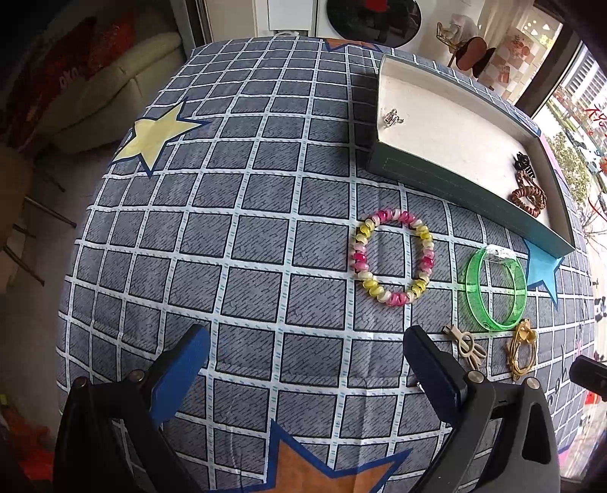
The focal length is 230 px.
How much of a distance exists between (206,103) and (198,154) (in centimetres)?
9.1

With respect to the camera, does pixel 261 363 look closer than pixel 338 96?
Yes

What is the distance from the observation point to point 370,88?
227mm

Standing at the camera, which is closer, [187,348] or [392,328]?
[187,348]

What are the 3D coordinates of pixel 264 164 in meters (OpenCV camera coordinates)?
(-0.035, -0.080, 0.183)

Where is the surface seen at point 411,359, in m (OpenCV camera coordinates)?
(0.048, 0.046, 0.093)

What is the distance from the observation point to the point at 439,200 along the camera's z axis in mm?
178

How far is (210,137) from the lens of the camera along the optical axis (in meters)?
0.194

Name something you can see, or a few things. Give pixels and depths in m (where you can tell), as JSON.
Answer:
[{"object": "green bangle", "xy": [494, 290]}, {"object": "yellow flower tie", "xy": [521, 349]}, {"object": "sofa", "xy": [114, 91]}, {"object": "pink-yellow spiral bracelet", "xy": [392, 262]}, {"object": "cloth", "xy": [227, 228], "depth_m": 0.164}, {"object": "small silver charm", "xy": [391, 116], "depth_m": 0.188}]

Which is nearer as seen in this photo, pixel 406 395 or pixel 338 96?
pixel 406 395

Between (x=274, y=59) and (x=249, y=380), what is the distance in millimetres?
392

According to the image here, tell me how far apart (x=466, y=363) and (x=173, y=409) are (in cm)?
19.0

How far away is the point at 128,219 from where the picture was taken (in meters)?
0.165

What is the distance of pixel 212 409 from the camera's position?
0.125m

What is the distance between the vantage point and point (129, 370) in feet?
0.420

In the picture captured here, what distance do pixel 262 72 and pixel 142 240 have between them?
0.257m

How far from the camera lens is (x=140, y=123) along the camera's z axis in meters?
0.203

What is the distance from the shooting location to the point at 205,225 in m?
0.165
